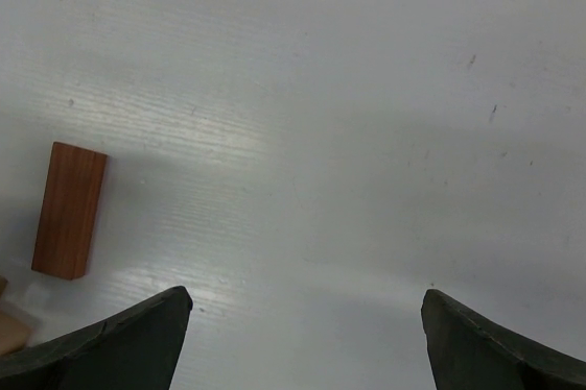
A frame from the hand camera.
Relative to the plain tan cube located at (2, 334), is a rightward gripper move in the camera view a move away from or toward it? away from
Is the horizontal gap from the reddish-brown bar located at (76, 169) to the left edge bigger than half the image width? no
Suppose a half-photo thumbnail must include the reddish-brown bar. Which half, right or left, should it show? left
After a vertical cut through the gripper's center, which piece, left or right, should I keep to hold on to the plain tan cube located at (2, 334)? left
